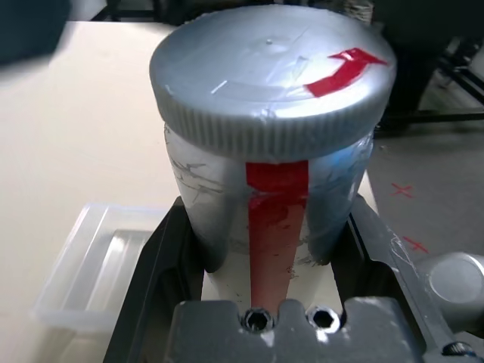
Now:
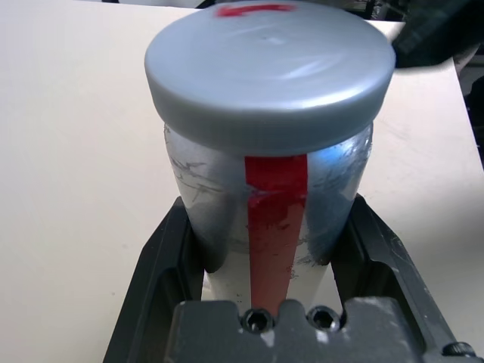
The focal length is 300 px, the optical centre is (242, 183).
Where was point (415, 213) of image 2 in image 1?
hidden
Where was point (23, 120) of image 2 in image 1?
out of view
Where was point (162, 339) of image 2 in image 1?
on the gripper
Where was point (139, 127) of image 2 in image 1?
[19, 170]
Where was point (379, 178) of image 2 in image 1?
hidden
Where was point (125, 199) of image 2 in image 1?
[6, 260]
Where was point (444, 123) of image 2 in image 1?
hidden
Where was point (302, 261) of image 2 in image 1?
on the gripper
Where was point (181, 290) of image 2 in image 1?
on the gripper
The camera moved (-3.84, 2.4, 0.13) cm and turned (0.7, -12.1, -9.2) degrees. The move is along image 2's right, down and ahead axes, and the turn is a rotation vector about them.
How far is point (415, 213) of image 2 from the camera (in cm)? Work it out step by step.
In image 1: hidden, so can't triangulate
Depth by eye ≈ 27.2 cm
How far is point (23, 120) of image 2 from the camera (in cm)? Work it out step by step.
In image 1: out of view, so can't triangulate
Depth by eye ≈ 35.2 cm
